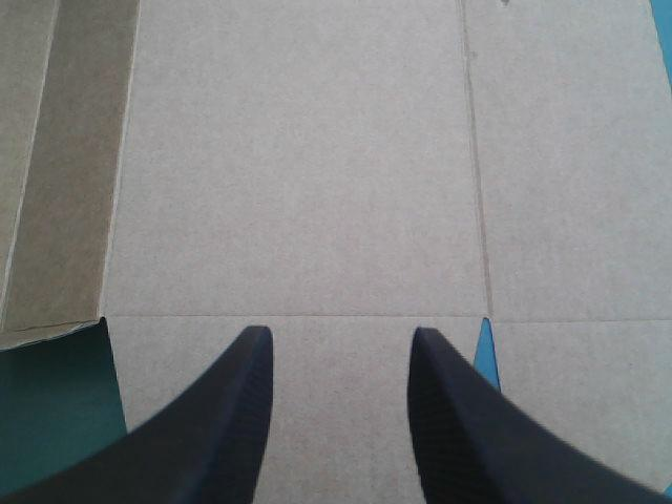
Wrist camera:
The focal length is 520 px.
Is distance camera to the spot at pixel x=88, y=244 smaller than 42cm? yes
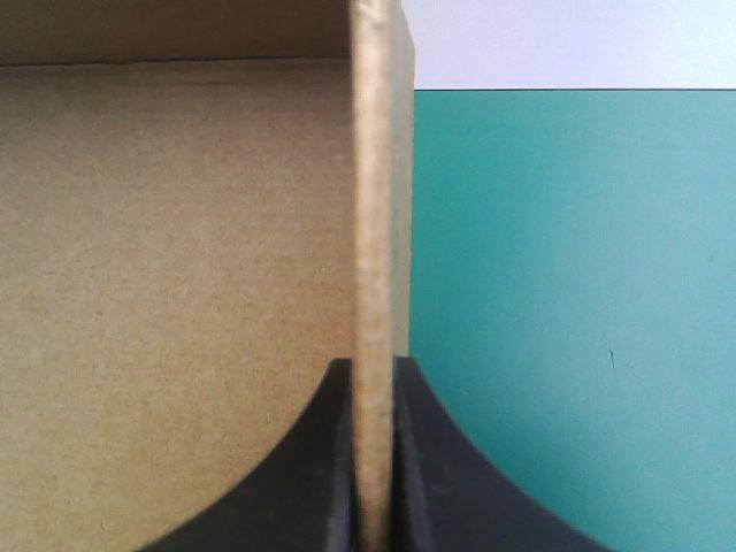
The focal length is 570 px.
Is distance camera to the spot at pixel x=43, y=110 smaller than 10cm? no
